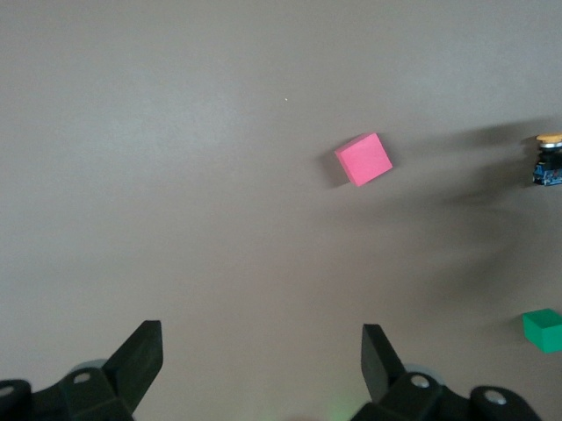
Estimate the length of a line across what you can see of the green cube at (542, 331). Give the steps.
True span: about 7.2 cm
Edges: (542, 310), (542, 350)
Span in the image = 350 - 310 = 40 px
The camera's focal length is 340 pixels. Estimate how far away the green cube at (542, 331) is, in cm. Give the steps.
Depth = focal length * true span / span in the image = 340 * 7.2 / 40 = 61.2 cm
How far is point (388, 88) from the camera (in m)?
0.537
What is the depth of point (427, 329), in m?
0.631
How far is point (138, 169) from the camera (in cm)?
57.2
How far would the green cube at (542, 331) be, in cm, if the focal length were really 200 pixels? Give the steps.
Depth = focal length * true span / span in the image = 200 * 7.2 / 40 = 36.0 cm
